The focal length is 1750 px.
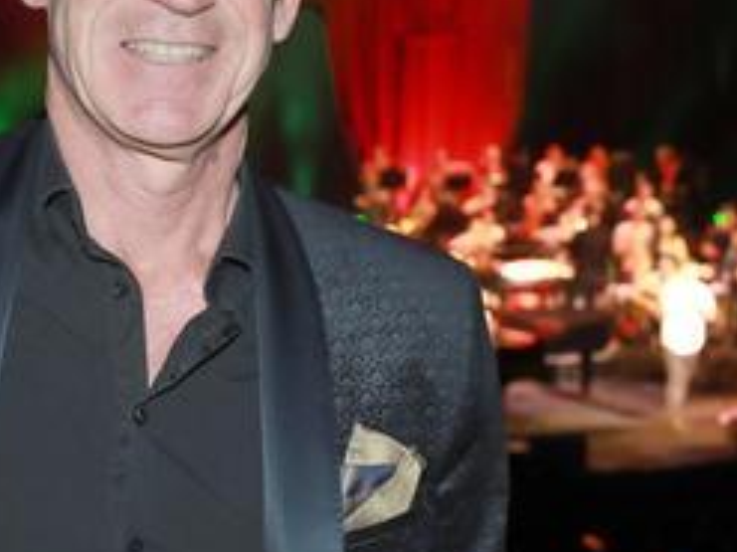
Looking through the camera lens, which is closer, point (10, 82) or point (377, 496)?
point (377, 496)

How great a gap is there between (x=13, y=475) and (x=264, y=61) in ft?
1.55

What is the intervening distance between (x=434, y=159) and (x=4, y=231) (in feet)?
46.8

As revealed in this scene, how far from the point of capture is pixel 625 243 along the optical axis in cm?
1210

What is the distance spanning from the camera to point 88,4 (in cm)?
171

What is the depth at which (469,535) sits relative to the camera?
1862 millimetres

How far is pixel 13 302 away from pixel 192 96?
276 millimetres

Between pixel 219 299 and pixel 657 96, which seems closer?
pixel 219 299

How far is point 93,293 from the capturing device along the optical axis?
5.79 ft

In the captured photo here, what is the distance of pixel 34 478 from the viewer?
171 centimetres

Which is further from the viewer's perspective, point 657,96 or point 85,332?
point 657,96

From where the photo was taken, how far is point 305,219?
1.88 metres

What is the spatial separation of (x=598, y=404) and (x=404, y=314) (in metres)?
9.02

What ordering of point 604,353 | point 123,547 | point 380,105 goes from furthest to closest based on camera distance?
point 380,105
point 604,353
point 123,547

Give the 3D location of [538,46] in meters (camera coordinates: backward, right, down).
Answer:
(-16.44, 1.61, -2.18)

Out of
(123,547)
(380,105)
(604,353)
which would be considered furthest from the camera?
(380,105)

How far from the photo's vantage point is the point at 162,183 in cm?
176

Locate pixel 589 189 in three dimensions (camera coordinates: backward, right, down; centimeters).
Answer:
(-1331, 169, -66)

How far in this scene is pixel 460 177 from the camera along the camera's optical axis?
15189mm

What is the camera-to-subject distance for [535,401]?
1071 centimetres

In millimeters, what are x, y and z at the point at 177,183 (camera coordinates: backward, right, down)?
(-1774, -192, -94)

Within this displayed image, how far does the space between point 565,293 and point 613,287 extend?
341 millimetres

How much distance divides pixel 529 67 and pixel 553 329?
5.82m
